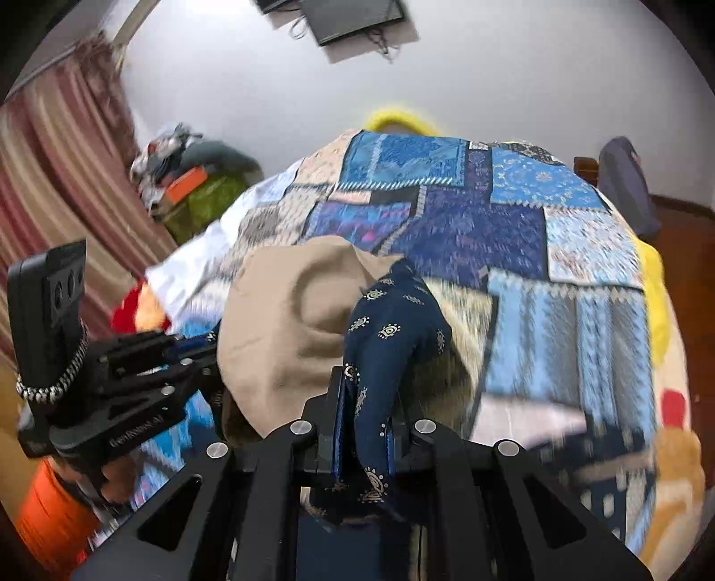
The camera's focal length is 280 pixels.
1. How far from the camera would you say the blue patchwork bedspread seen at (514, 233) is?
Roughly 12 inches from the viewpoint.
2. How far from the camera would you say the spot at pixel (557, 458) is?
Roughly 5 inches from the viewpoint.
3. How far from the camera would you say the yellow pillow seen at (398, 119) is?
Roughly 42 inches from the viewpoint.
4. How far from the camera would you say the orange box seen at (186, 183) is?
Roughly 46 inches from the viewpoint.
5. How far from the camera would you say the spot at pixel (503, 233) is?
Roughly 12 inches from the viewpoint.
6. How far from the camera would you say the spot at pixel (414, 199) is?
Roughly 18 inches from the viewpoint.
